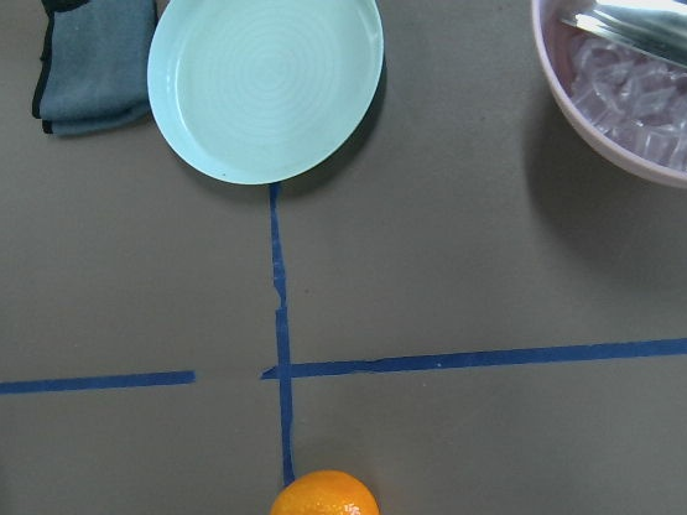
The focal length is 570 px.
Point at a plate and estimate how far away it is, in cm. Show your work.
Location: (263, 86)
Opposite edges: (149, 92), (374, 92)
Span in the image = 374 - 149 = 225 px
Real span ≈ 17.8 cm
Distance = focal length · real span / span in the image = 570 · 17.8 / 225 = 45.1 cm
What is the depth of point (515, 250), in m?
0.389
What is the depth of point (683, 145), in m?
0.322
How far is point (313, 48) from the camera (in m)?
0.430
